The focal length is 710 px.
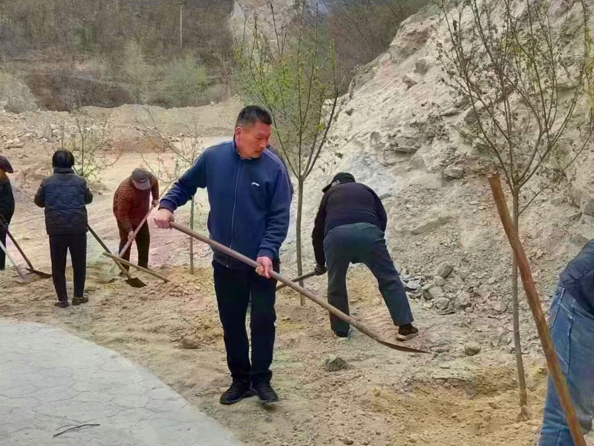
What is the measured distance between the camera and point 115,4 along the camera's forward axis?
38.2m

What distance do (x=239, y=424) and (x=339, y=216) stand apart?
7.16 feet

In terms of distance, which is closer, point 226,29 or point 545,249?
point 545,249

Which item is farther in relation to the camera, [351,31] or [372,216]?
[351,31]

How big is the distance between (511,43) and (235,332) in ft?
9.19

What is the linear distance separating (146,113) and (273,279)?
26299 mm

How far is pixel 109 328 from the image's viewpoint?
20.3ft

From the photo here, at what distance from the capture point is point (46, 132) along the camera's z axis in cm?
2030

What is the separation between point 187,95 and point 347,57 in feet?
62.9

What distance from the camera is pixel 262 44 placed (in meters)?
8.89

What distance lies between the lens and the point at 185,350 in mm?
5481

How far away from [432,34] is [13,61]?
84.9 feet

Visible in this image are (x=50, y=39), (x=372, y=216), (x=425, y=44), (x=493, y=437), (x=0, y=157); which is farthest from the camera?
(x=50, y=39)

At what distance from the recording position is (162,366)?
5.11 m

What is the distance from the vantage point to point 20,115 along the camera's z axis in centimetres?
2267

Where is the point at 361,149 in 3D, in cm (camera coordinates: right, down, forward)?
(89, -101, 990)

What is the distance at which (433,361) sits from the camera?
5247mm

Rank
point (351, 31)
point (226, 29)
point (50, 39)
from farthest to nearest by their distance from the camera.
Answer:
point (226, 29), point (50, 39), point (351, 31)

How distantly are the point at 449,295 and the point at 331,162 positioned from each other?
13.0 feet

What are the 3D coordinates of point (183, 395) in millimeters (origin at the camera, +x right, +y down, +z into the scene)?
(-733, 1113, 4508)

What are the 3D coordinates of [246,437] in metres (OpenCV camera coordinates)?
(-0.29, 1.20, 3.92)

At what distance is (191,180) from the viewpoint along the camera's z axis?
4.35 metres

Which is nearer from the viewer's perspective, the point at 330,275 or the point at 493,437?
the point at 493,437
